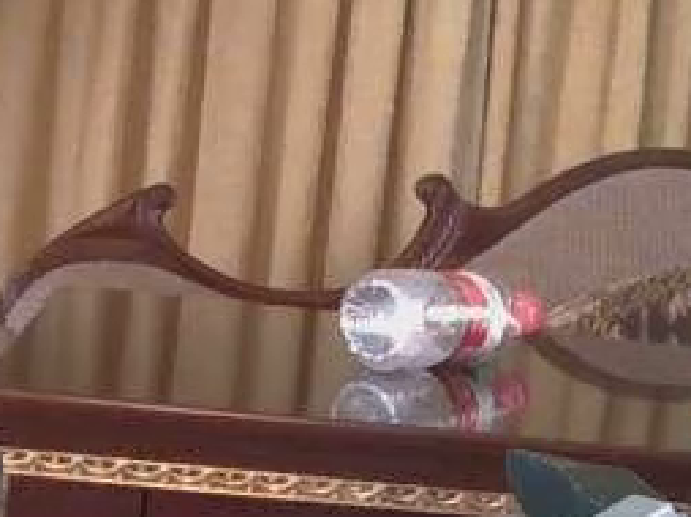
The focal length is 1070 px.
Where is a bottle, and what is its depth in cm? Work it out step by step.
Location: (401, 317)
Endpoints: (442, 273), (442, 363)
Size in the image = 363 - 273 = 90 px
Real size ≈ 5.8 cm
Distance = focal length × real size / size in the image = 1070 × 5.8 / 90 = 69.0 cm
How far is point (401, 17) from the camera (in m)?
2.624
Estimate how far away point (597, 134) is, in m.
2.717
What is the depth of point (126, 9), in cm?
261.0
